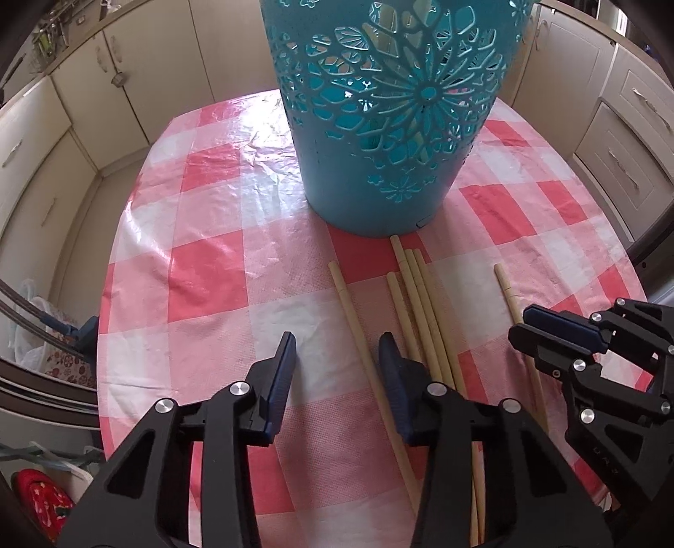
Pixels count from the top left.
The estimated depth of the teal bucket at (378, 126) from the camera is 8.5 centimetres.
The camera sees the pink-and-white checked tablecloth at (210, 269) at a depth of 14.7 centimetres.
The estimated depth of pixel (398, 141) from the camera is 9.0 centimetres.
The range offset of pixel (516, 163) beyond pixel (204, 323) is 7.2 centimetres.
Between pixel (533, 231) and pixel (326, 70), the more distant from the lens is pixel (533, 231).
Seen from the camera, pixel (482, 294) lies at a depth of 13.8 centimetres.
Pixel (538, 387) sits 10.7 centimetres from the camera.
